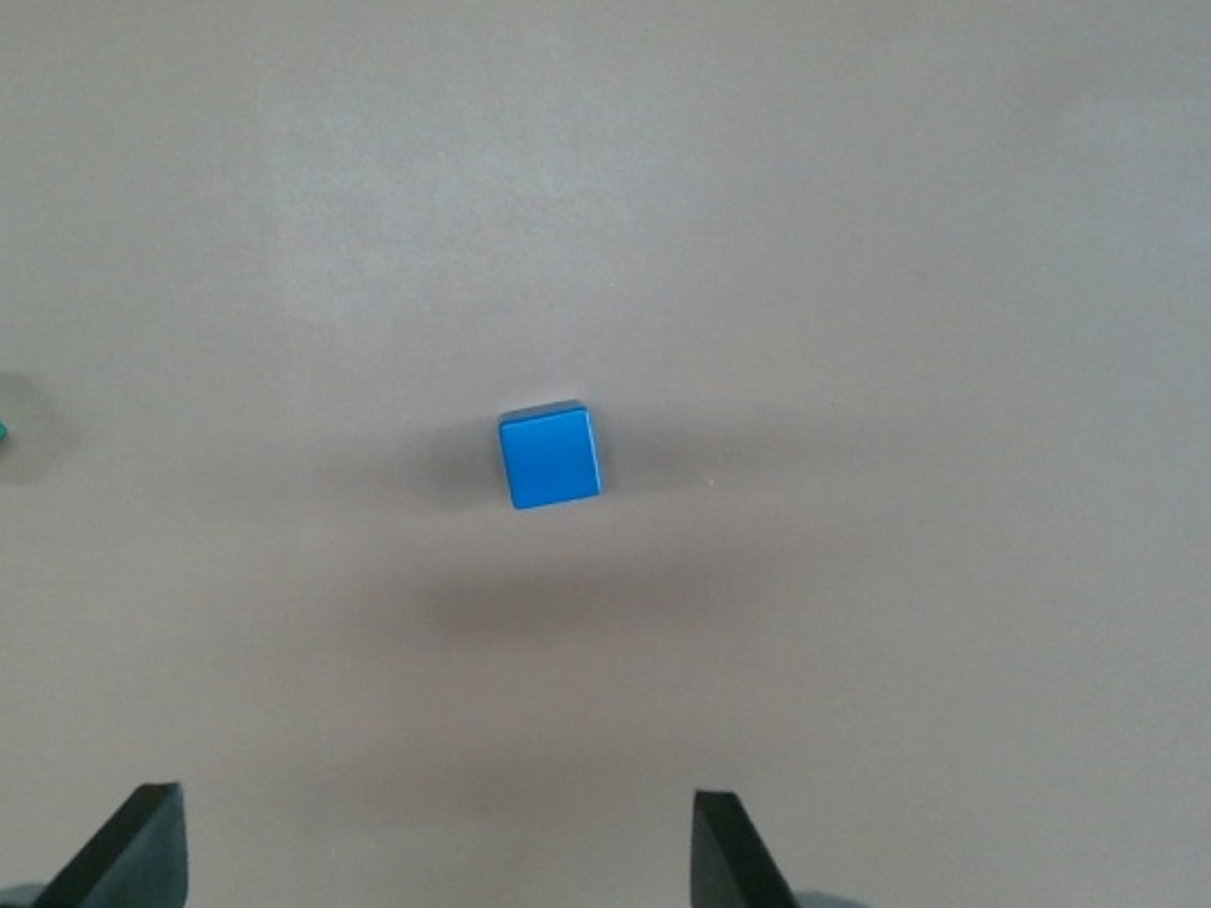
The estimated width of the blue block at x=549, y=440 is 5 centimeters.
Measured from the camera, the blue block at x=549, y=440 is 47 centimeters away.
